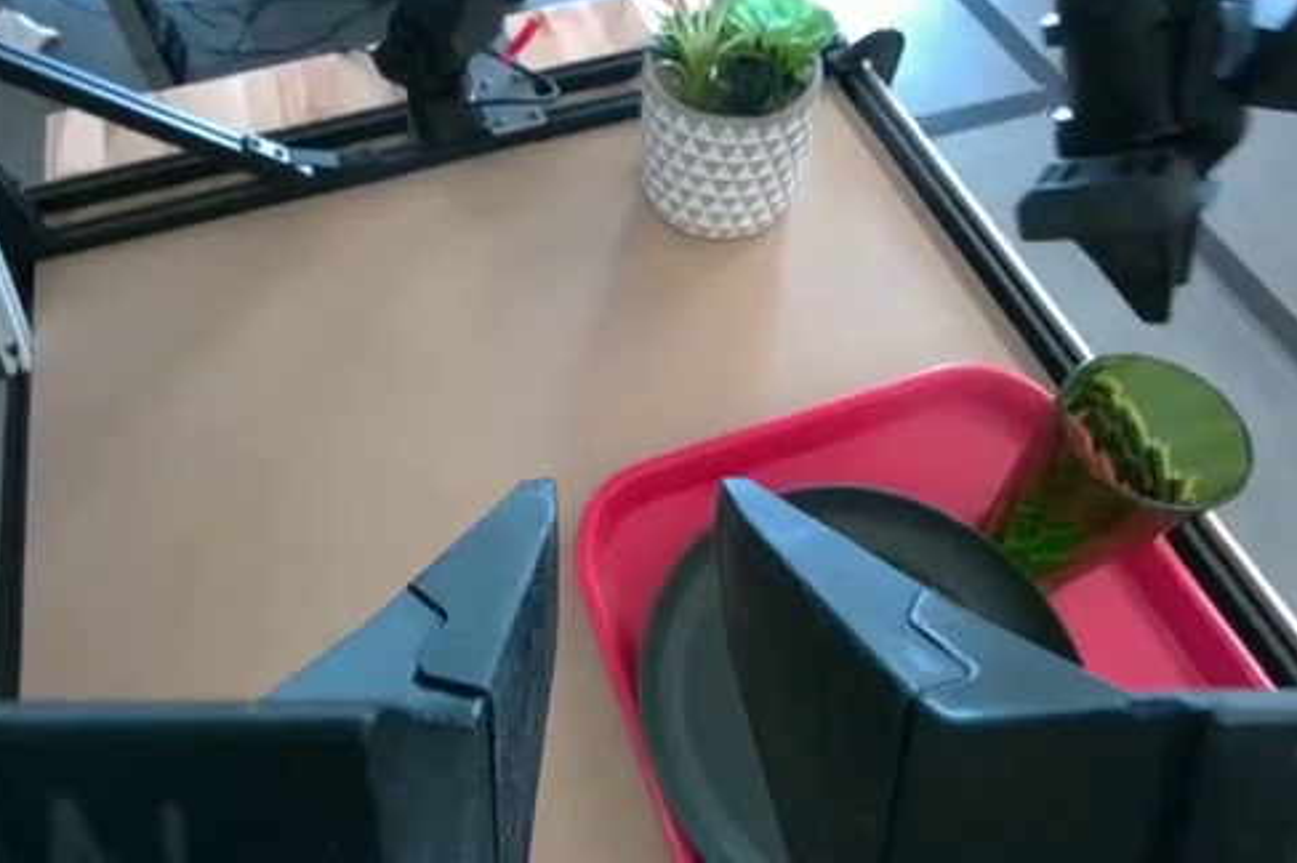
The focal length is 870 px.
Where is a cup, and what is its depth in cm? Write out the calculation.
Pixel: (1138, 454)
Edges: (984, 521), (1223, 397)
Span in the image = √((1223 − 984)² + (521 − 397)²) = 269 px
True span ≈ 14.8 cm
Depth = focal length × true span ÷ span in the image = 870 × 14.8 ÷ 269 = 47.9 cm
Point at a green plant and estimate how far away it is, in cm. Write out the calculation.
Pixel: (741, 41)
Edges: (651, 49), (824, 49)
Span in the image = 824 − 651 = 173 px
True span ≈ 12.4 cm
Depth = focal length × true span ÷ span in the image = 870 × 12.4 ÷ 173 = 62.4 cm
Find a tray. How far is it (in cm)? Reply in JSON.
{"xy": [917, 438], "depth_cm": 60.7}
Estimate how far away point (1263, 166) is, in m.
1.96
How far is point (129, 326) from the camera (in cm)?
69.3
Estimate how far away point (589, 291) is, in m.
0.69
